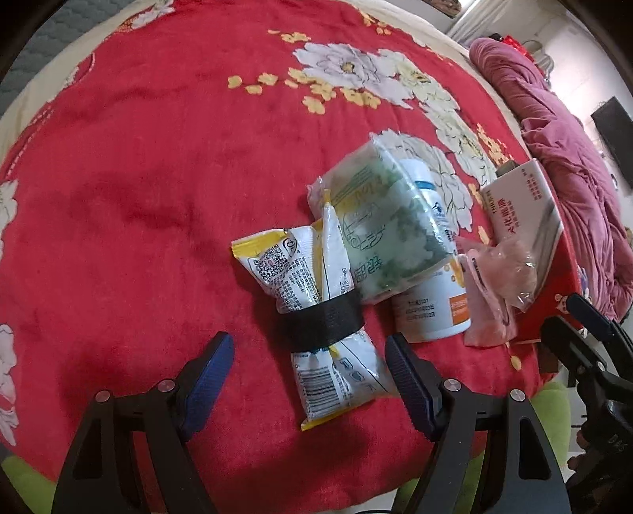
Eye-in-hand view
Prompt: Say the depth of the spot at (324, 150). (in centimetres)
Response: approx. 16.3 centimetres

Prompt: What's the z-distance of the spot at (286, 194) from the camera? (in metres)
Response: approx. 0.141 metres

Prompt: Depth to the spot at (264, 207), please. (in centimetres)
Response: approx. 13.3 centimetres

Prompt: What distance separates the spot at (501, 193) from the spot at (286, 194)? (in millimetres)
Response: approx. 228 millimetres

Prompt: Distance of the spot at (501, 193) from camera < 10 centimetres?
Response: no

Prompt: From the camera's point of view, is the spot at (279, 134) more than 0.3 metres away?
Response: no

